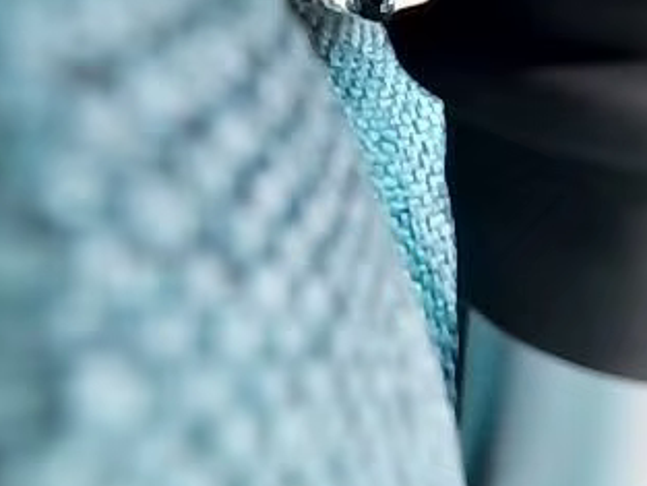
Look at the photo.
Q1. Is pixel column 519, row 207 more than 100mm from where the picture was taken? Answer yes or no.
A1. no

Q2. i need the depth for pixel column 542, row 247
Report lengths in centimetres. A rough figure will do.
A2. 7cm

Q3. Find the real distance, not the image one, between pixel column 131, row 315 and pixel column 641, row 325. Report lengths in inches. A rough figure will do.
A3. 2in

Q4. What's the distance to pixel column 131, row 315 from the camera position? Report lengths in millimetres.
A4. 39mm

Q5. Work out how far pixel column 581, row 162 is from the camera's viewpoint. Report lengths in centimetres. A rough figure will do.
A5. 6cm

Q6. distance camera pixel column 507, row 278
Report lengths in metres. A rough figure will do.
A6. 0.07m

